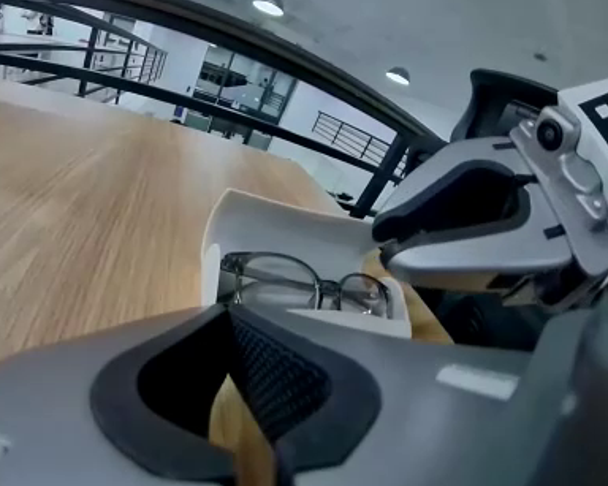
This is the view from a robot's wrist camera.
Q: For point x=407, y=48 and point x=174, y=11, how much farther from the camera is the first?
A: 394.1 cm
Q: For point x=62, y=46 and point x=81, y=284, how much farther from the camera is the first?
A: 43.7 cm
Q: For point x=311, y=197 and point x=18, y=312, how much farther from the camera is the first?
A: 32.4 cm
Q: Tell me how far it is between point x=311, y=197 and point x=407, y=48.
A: 607.1 cm
